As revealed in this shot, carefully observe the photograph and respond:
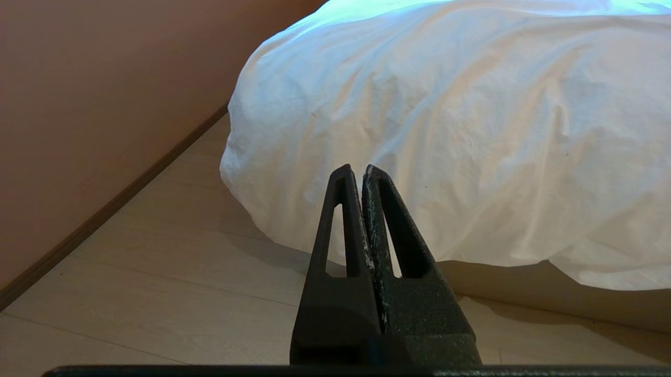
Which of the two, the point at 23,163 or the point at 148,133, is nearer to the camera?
the point at 23,163

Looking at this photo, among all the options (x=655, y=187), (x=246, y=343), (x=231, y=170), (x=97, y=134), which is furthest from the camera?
(x=97, y=134)

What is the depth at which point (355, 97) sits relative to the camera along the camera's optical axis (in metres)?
0.554

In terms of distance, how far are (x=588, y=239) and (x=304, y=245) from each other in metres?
0.512

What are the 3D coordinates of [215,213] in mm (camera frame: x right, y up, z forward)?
(-408, -87, 1153)

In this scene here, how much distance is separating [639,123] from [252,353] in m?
0.814

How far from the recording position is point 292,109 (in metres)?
0.597

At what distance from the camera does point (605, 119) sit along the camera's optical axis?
44.9 centimetres

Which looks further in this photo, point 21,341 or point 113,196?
point 113,196

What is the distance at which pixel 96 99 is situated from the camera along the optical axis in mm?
1056

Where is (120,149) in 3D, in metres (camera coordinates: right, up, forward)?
(-0.740, 0.133, 1.166)

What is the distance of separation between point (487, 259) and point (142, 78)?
126.7 centimetres

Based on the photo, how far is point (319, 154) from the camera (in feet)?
1.915

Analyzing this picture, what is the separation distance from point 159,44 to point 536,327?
5.010 ft

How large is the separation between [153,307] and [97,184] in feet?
1.602

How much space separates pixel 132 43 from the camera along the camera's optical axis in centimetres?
116.5

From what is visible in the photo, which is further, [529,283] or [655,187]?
[529,283]

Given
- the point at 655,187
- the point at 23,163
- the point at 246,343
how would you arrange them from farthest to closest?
1. the point at 23,163
2. the point at 246,343
3. the point at 655,187

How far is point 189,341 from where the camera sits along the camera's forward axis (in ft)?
2.642

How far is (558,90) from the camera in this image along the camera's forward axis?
0.482 metres

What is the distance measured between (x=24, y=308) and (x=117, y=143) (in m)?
0.543

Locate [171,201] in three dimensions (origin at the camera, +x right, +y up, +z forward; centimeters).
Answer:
(-58.0, -4.9, 120.2)

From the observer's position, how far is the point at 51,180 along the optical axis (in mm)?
951
